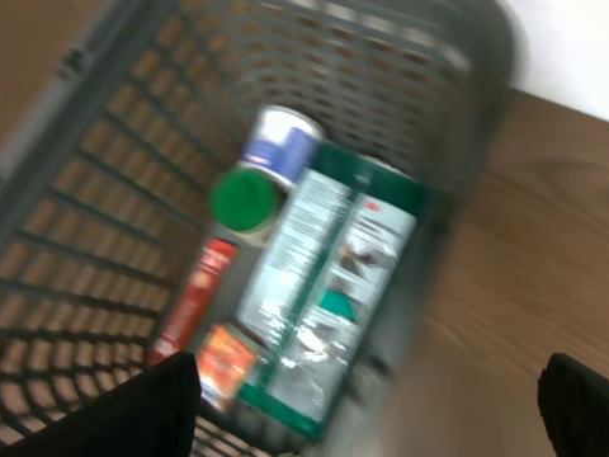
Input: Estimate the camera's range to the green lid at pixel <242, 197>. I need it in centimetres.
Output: 43.6
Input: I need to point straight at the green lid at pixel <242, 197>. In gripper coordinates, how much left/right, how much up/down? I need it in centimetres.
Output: 13.0 to the left / 9.0 down
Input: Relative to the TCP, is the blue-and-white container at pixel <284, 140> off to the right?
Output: nope
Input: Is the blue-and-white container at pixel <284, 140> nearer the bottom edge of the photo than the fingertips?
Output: nope
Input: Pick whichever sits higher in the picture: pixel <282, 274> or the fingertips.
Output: pixel <282, 274>
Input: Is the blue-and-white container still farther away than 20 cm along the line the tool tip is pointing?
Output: yep
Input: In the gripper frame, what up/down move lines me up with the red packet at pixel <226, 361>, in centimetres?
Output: 23.9 down
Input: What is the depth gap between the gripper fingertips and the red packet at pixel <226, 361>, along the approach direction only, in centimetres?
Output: 25.2
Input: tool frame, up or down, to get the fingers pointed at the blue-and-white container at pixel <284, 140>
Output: down
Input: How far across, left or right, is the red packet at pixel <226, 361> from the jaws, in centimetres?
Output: 14.5 to the left
